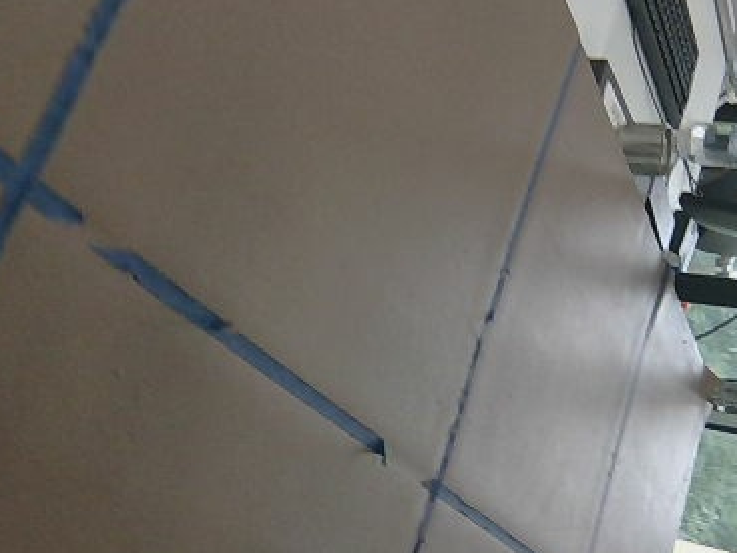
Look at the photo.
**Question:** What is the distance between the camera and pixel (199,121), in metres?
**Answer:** It's about 0.435 m away.

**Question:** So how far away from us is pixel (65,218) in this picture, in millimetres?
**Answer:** Roughly 379 mm.

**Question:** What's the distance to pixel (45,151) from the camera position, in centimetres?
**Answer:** Pixel (45,151) sits about 36.8 cm away.

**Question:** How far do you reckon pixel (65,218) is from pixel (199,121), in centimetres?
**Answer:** It comes to 8.4 cm.

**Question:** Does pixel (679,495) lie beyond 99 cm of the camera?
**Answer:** Yes

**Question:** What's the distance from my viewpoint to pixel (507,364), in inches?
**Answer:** Approximately 29.6 in.

